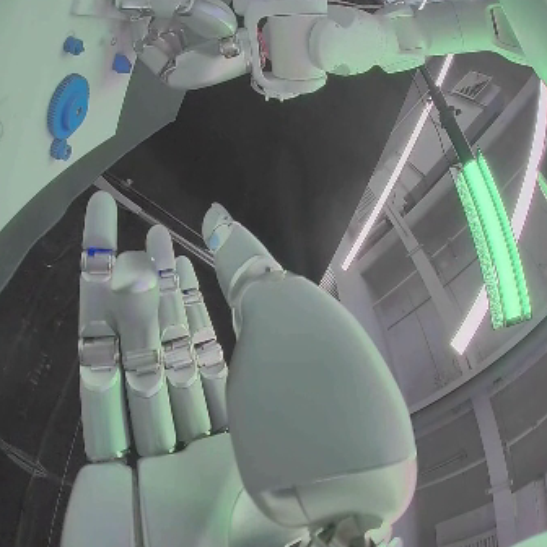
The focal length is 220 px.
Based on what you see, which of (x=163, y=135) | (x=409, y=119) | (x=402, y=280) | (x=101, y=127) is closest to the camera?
(x=101, y=127)

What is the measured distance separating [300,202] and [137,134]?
0.999 m

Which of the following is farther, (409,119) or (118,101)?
(409,119)

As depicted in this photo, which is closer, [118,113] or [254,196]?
[118,113]

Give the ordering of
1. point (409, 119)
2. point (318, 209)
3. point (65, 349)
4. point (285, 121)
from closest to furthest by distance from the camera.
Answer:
point (65, 349), point (285, 121), point (318, 209), point (409, 119)

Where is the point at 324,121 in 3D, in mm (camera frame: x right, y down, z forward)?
(305, -708, 1164)

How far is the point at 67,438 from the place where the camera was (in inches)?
15.54

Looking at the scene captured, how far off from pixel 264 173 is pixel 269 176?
3.1cm

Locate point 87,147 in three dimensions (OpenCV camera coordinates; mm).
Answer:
(-269, -160, 234)

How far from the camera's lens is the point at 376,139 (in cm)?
132.0

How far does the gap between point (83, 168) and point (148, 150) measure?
2.533ft

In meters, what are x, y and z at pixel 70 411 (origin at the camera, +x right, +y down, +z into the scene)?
(-0.623, 0.329, 0.436)

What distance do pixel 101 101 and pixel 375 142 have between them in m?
1.528

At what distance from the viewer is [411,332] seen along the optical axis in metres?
2.382

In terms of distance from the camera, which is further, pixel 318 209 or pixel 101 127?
pixel 318 209

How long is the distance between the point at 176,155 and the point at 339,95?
3.130 feet

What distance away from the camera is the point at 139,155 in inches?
34.19

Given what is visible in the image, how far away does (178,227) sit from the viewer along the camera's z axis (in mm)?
974

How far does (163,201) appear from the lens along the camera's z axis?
1003 mm

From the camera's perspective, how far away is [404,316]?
249.3 cm

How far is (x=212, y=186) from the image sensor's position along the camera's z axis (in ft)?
3.547

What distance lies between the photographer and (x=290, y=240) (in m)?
1.359

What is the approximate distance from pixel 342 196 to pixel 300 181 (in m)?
0.322
